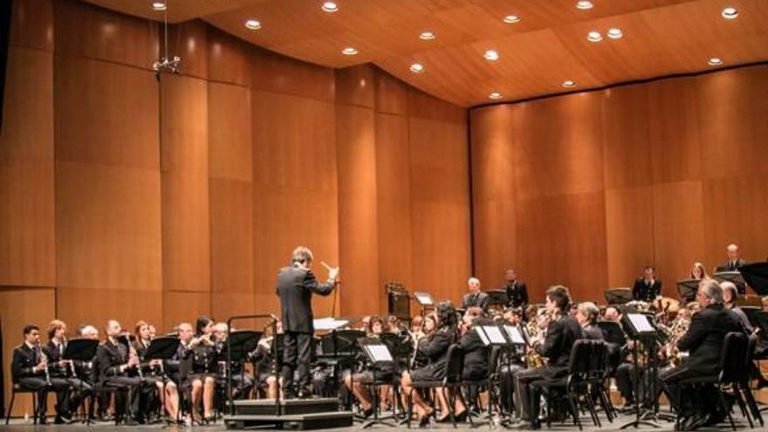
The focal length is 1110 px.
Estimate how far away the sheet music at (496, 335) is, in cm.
1176.6
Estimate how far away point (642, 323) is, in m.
10.875
